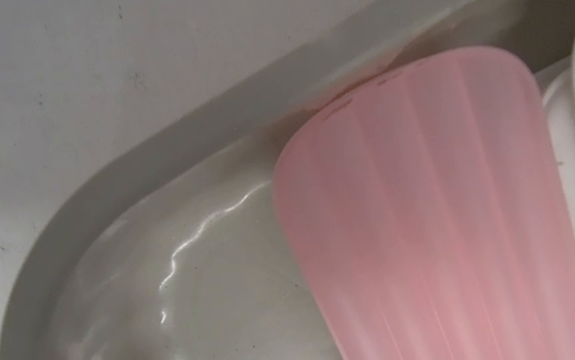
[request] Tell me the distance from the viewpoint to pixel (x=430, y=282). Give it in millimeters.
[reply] 128 mm.
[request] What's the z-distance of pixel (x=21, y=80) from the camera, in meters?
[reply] 0.145 m.
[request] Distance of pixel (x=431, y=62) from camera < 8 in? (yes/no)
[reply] Yes.
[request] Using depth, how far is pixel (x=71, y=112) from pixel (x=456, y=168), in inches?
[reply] 4.7 in.
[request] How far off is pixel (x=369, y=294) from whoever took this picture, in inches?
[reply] 4.9 in.
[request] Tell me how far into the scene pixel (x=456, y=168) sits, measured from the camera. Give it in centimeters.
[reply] 12.3 cm.
